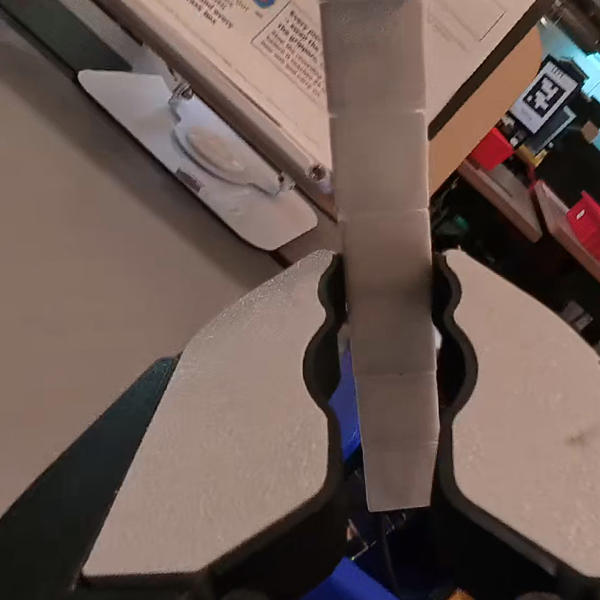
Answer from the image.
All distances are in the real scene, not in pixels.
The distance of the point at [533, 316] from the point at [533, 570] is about 49 millimetres.
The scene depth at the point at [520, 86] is 450 millimetres.
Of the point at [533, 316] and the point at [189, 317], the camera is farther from the point at [189, 317].
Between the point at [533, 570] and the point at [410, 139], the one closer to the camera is the point at [533, 570].
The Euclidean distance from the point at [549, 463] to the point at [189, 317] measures 340 millimetres.
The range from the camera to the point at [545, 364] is 88 millimetres.
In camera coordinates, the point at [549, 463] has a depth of 72 millimetres.
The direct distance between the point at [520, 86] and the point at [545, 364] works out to 433 millimetres.
